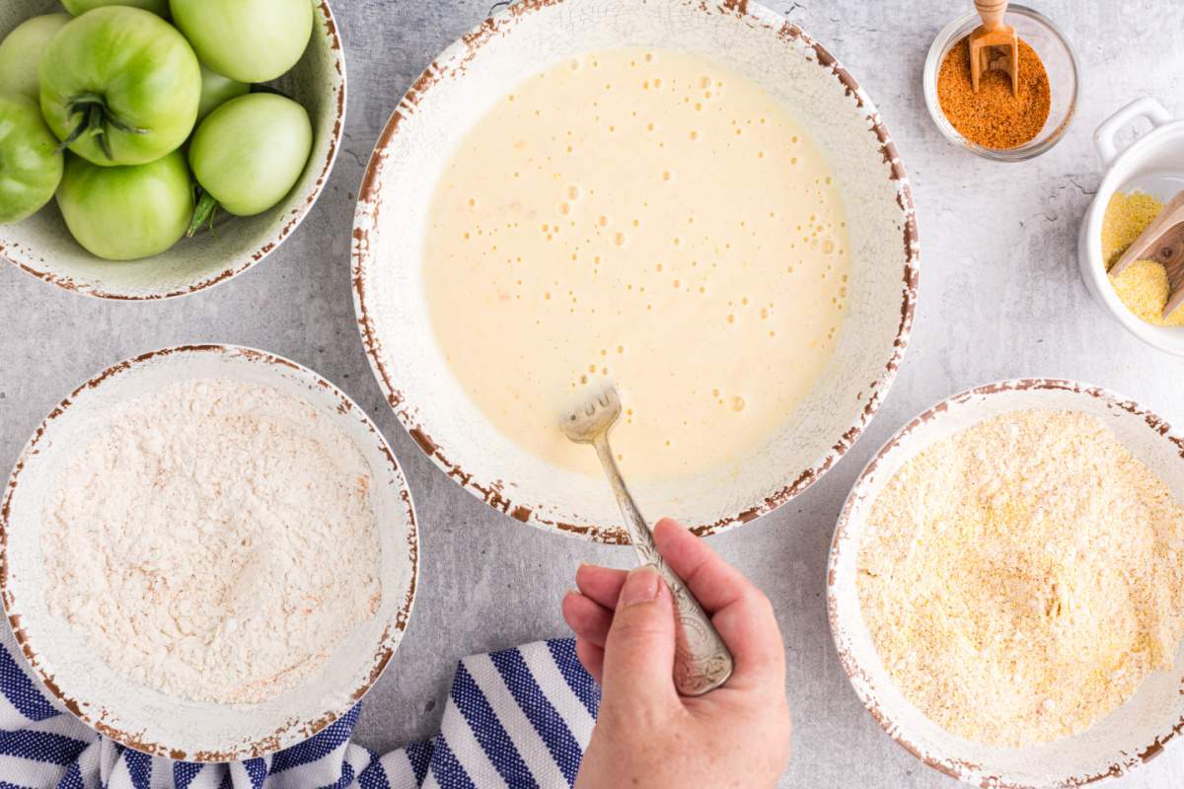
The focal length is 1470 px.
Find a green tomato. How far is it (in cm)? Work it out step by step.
Pixel: (126, 206)
Edge pixels: (60, 208), (191, 203)
Span in pixels = sqrt((191 - 60)**2 + (208 - 203)**2) = 131 px
True span ~ 6.7 cm
Distance = focal length * true span / span in pixels = 1470 * 6.7 / 131 = 75.2 cm
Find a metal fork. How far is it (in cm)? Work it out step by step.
Pixel: (693, 620)
Edge pixels: (586, 404), (714, 688)
Span in pixels = sqrt((714 - 586)**2 + (688 - 404)**2) = 312 px
True span ~ 15.3 cm
Distance = focal length * true span / span in pixels = 1470 * 15.3 / 312 = 72.1 cm
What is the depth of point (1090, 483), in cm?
85.0
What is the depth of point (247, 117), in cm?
75.1
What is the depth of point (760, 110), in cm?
82.5
